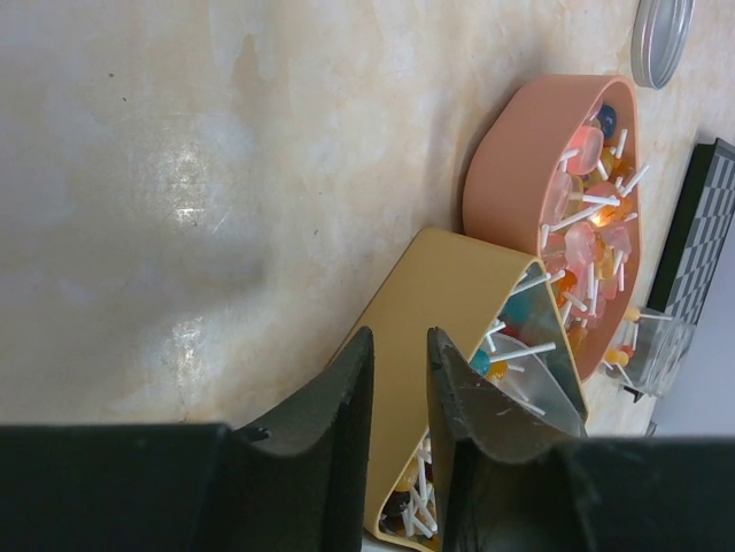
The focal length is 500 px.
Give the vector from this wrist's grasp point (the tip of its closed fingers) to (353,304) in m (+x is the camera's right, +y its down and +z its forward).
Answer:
(-0.016, -0.008, 0.045)

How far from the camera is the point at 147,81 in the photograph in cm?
11.9

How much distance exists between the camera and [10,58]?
0.10 m

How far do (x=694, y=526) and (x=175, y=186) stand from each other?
0.424 ft

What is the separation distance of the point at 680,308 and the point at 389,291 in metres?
0.59

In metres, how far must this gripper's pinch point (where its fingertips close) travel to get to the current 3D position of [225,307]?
0.05

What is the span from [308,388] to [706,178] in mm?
581

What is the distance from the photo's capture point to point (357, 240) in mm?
185

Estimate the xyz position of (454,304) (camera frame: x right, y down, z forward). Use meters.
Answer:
(0.032, 0.010, 0.181)

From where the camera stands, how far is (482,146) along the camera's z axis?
213mm

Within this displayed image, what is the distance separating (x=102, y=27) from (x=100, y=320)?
0.222 ft

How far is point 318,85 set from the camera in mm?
153

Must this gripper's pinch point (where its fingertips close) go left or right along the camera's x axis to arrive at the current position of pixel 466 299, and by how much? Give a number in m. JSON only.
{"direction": "right", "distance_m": 0.026}

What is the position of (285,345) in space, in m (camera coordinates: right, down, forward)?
(-0.028, 0.024, 0.175)

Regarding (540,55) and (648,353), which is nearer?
(540,55)

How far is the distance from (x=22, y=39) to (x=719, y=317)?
3.186 feet

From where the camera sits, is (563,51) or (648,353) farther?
(648,353)

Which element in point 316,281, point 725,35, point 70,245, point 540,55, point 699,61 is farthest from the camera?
point 725,35

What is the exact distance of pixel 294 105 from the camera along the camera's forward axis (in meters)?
0.15

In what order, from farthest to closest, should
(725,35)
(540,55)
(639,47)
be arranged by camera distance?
(725,35)
(639,47)
(540,55)

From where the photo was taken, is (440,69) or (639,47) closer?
(440,69)

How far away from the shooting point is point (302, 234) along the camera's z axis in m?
0.17

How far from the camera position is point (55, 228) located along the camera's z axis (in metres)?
0.12

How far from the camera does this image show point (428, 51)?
182 mm

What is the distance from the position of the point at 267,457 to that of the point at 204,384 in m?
0.12

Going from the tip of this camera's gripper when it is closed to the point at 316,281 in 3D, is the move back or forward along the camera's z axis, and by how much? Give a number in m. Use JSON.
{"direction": "forward", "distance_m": 0.027}

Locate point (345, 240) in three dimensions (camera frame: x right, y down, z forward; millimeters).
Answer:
(-8, -13, 180)
